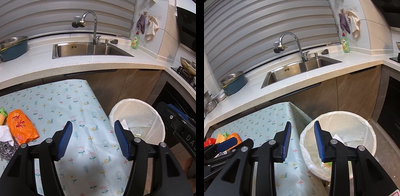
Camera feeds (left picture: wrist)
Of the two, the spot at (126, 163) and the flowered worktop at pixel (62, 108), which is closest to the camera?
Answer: The spot at (126, 163) is closer to the camera.
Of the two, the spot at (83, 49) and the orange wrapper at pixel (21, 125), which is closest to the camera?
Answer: The orange wrapper at pixel (21, 125) is closer to the camera.
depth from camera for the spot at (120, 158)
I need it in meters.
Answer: Roughly 0.197 meters from the viewpoint.
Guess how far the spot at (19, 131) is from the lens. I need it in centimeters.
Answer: Estimated at 17.3 centimeters.
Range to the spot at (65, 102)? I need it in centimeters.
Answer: Somewhere near 31.0 centimeters.
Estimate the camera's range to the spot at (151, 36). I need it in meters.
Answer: That's 0.711 meters.
